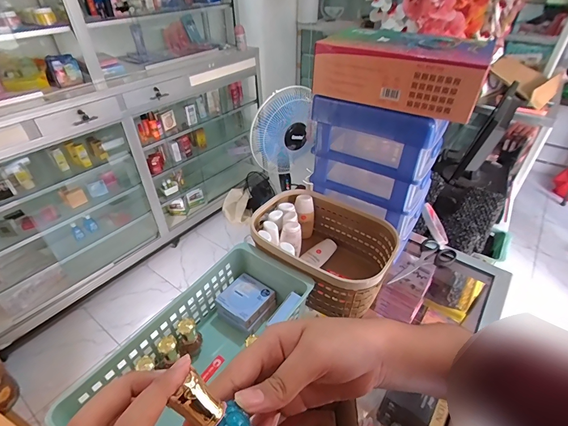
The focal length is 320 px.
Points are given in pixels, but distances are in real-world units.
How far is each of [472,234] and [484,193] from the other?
6.39 inches

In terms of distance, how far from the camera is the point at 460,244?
701mm

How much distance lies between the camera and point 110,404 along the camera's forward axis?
165mm

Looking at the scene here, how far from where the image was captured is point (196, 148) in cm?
187.5

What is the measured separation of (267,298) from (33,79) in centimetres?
148.5

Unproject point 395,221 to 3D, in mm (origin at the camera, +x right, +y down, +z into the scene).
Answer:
(179, 13, 515)

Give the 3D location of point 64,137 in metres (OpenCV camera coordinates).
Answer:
(-0.895, -0.309, 1.310)

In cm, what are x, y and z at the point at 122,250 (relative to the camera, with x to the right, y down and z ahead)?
(-88.2, 20.3, 175.3)

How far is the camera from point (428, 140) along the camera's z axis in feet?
1.39

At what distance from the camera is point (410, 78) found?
0.39 meters

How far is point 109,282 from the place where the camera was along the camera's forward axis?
173.3cm

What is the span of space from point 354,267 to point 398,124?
0.27 metres

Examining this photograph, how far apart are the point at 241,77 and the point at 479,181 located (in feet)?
4.88

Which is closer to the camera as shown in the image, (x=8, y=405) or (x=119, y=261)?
(x=8, y=405)

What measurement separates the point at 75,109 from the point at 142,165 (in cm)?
37.7

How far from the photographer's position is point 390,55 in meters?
0.39

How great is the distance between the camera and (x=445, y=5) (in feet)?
3.03

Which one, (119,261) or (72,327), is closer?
(72,327)

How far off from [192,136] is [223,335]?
158.5cm

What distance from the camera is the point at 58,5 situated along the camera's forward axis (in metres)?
1.40

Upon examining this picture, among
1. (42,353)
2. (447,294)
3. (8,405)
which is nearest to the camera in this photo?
(447,294)

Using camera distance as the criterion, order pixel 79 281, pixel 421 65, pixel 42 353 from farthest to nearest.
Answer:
pixel 79 281 → pixel 42 353 → pixel 421 65

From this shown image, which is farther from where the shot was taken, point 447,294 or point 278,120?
point 278,120
